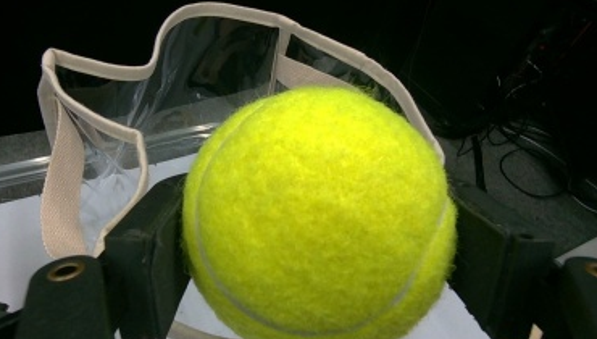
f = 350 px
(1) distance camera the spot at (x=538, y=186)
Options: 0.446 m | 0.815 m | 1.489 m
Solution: 1.489 m
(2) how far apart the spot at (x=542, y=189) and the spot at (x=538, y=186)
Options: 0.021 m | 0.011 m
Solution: 0.021 m
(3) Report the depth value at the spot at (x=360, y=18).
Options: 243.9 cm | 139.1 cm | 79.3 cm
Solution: 139.1 cm
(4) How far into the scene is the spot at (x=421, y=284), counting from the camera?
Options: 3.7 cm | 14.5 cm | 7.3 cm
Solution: 7.3 cm
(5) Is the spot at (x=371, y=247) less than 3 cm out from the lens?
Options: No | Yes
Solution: No
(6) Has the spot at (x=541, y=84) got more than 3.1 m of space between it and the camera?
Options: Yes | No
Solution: No
